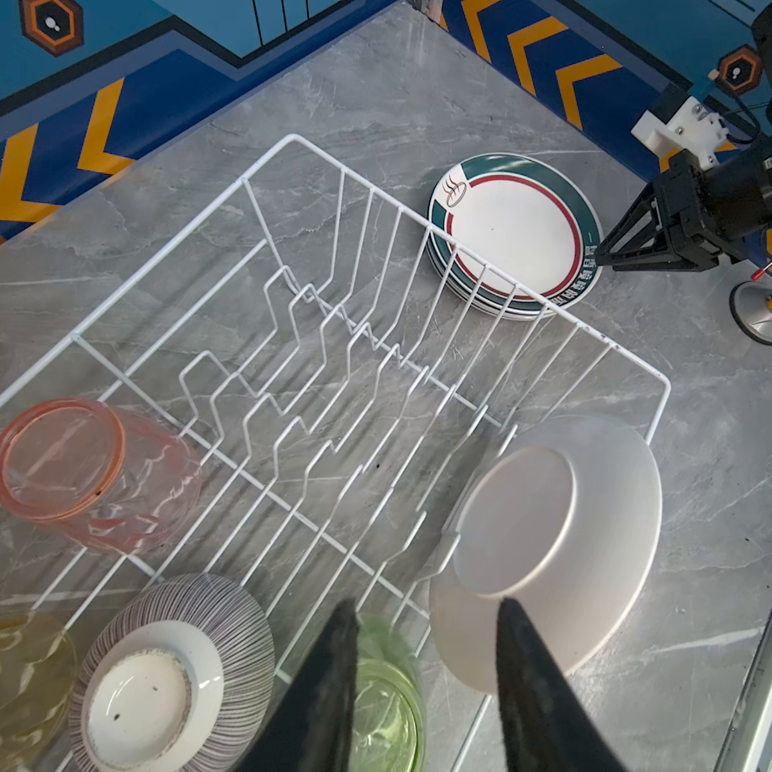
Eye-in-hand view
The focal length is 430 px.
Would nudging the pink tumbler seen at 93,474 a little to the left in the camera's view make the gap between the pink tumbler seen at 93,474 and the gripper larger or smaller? larger
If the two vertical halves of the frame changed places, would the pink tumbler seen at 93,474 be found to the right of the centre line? yes
